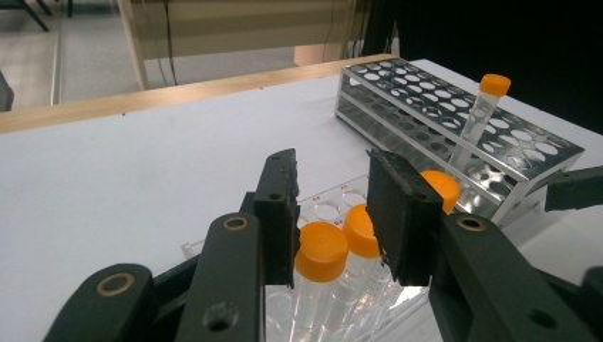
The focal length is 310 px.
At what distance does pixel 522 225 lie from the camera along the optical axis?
30.3 cm

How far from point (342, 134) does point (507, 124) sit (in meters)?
0.181

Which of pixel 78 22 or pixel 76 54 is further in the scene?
pixel 78 22

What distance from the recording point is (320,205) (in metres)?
0.202

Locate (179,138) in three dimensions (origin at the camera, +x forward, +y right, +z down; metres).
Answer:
(0.366, -0.144, -0.038)

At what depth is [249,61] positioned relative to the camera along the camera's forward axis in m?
2.418

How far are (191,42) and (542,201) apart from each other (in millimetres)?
1569

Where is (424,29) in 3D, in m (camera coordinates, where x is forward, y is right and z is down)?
(1.393, 0.558, -0.642)

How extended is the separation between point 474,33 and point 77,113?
1.320 meters

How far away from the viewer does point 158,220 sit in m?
0.270

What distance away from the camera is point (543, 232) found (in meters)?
0.298

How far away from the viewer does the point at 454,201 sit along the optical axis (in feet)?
0.476

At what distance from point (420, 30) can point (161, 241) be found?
1.513 m

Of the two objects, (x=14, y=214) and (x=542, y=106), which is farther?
(x=542, y=106)

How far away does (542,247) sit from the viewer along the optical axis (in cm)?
28.4

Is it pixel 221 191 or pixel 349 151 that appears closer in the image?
pixel 221 191

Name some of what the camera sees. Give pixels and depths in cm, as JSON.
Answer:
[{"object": "metal rack", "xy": [525, 161], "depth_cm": 25.6}]

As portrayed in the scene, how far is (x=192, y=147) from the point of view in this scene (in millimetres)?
355
